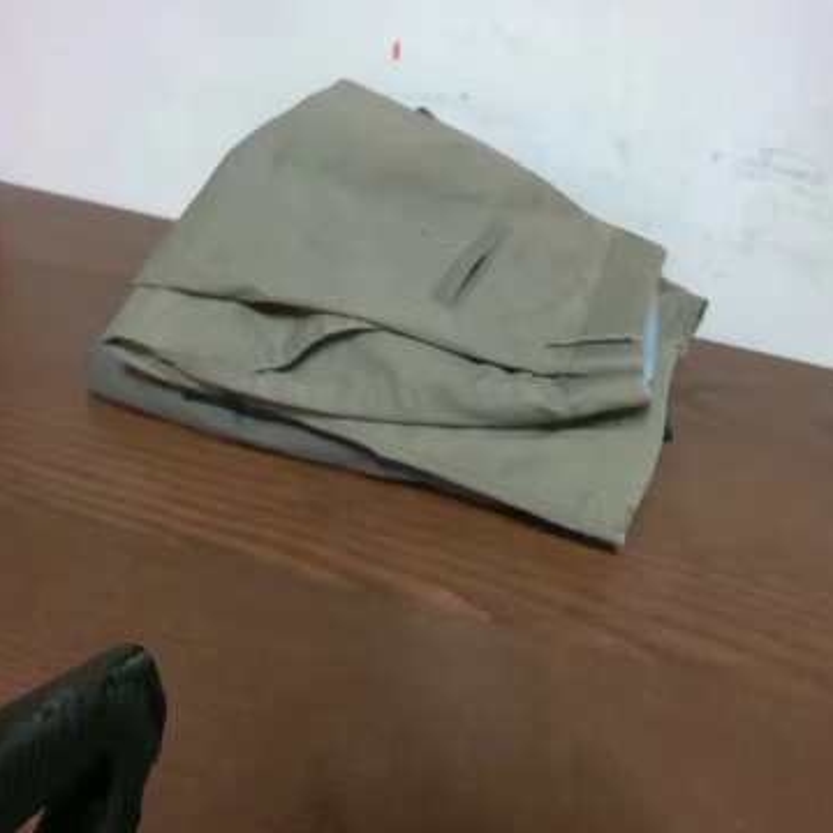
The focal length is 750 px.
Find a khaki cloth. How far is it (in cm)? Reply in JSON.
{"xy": [387, 301], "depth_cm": 37.6}
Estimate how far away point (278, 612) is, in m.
0.307
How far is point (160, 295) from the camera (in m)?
0.376
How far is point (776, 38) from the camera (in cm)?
49.1
